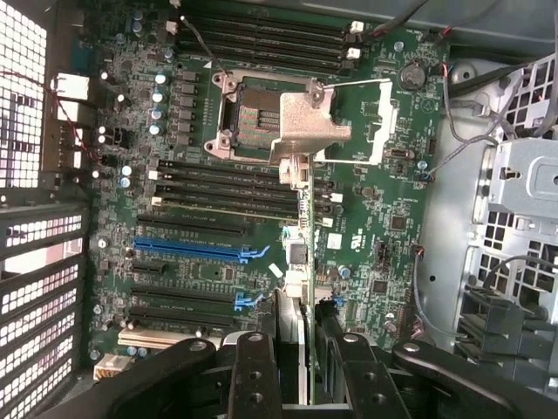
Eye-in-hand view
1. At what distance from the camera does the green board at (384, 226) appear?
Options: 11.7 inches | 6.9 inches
11.7 inches
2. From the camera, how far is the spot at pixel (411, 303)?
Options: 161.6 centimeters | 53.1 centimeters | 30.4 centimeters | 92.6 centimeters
30.4 centimeters
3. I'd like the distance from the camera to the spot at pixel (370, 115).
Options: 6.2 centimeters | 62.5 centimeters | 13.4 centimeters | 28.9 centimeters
28.9 centimeters
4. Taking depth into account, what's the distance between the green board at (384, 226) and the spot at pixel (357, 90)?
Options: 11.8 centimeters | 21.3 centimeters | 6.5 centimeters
11.8 centimeters
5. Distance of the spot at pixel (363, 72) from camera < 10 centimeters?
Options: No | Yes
No
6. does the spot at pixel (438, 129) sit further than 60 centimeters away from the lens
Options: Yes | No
No
